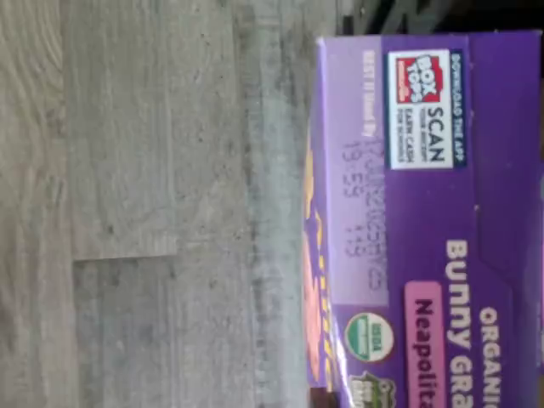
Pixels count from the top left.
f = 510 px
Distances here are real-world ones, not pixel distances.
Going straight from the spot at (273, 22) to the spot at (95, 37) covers 147 mm.
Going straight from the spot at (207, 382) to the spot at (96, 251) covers 140 mm.
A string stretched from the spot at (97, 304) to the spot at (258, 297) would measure 131 mm.
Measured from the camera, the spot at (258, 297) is 419 mm away.
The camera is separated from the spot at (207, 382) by 416 mm.
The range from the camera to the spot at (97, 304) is 418 mm.
